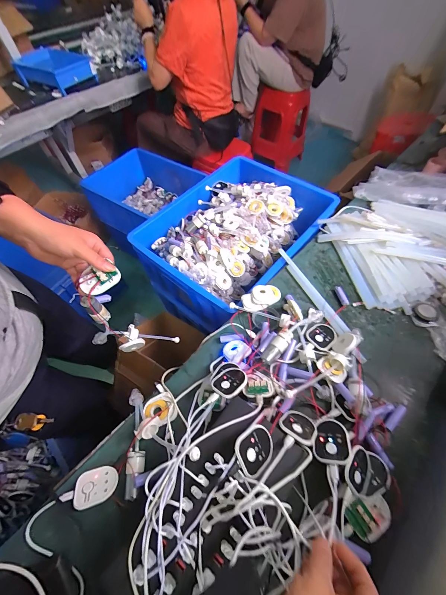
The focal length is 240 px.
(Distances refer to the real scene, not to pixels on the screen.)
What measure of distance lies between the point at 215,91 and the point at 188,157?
0.370m

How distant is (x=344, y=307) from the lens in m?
0.538

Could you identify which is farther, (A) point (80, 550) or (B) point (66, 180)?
(B) point (66, 180)

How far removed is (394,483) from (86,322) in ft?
3.842

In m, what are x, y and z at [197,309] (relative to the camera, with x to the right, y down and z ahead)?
(-0.082, 0.037, 0.777)

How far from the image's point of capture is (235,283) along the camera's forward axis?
0.829 meters

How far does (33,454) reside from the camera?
2.317 feet

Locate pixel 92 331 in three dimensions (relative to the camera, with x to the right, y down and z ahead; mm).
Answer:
(-603, 159, 1126)

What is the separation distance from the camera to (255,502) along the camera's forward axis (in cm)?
26.7

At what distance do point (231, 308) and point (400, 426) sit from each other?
1.220ft

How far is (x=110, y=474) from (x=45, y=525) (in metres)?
0.096

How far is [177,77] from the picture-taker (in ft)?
3.885

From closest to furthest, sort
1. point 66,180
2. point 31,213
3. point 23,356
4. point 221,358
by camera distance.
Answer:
1. point 31,213
2. point 23,356
3. point 221,358
4. point 66,180

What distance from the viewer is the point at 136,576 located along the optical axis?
0.846ft

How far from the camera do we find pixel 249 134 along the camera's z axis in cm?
214.8

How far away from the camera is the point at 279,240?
85.9 centimetres

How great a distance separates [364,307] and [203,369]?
0.380m

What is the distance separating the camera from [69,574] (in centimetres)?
31.7

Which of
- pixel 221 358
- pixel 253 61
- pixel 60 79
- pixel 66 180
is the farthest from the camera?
pixel 66 180

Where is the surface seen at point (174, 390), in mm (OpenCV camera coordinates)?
(-90, 172, 453)

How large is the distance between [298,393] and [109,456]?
0.325m

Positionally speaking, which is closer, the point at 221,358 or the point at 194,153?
the point at 221,358

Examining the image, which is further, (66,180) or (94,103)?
(66,180)
